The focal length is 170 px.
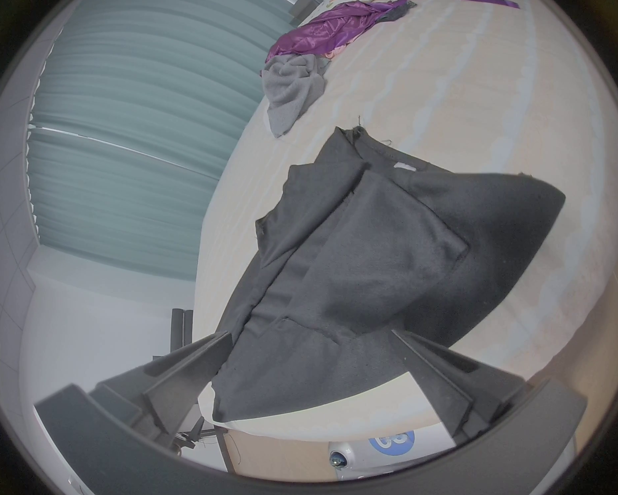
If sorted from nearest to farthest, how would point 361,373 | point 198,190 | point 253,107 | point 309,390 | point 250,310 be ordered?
1. point 361,373
2. point 309,390
3. point 250,310
4. point 253,107
5. point 198,190

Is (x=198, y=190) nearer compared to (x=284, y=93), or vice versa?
(x=284, y=93)

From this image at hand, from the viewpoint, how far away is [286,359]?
17.3 cm

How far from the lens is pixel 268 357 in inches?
7.73

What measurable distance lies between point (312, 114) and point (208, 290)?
2.165 ft

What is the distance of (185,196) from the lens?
1.458 metres

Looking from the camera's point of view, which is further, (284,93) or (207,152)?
(207,152)

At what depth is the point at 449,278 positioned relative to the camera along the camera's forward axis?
3.30 inches

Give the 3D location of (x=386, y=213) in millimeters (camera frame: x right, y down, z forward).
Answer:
(60, -26, 125)

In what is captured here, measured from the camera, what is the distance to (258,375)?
0.676 ft

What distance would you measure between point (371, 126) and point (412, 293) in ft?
0.587

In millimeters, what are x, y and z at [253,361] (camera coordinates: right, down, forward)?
(-84, 171, 223)

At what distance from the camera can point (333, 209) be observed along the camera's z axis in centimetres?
17.6

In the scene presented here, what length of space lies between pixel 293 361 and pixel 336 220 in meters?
0.156

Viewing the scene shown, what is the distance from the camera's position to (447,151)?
10.1cm

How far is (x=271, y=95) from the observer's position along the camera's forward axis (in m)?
0.292

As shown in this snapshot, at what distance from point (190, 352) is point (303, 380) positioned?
13.7 cm

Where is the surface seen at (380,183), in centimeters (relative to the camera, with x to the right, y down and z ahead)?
(6.2, -5.5, 13.7)

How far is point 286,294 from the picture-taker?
203 mm

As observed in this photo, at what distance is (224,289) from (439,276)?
18.19 inches

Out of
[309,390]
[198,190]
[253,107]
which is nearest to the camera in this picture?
[309,390]

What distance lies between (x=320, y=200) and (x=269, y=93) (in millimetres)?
313

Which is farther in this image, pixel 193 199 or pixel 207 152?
pixel 193 199
